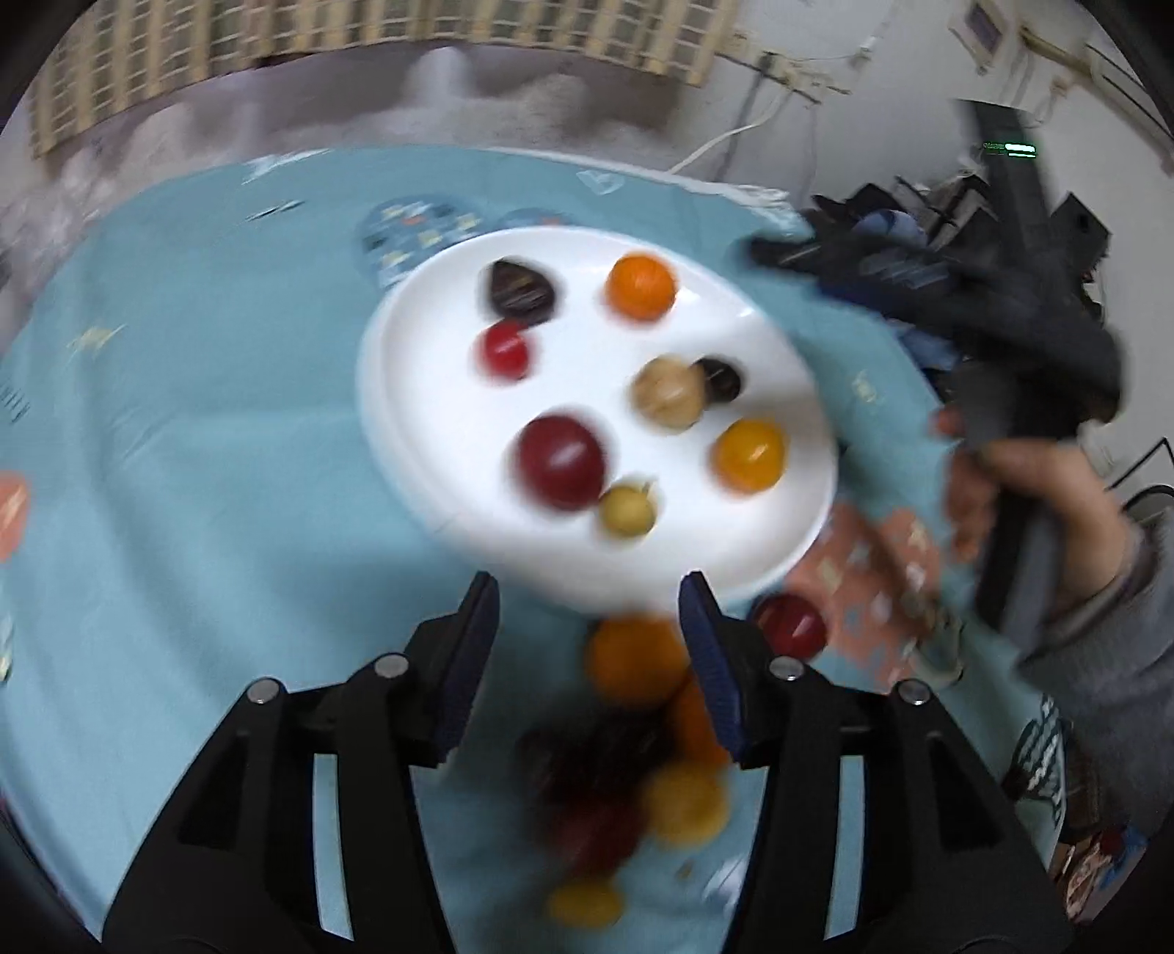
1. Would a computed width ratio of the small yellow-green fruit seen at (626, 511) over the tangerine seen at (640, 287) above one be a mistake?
yes
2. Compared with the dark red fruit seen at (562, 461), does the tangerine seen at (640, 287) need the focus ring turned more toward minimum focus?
no
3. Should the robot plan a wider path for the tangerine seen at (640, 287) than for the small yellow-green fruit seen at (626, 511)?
yes
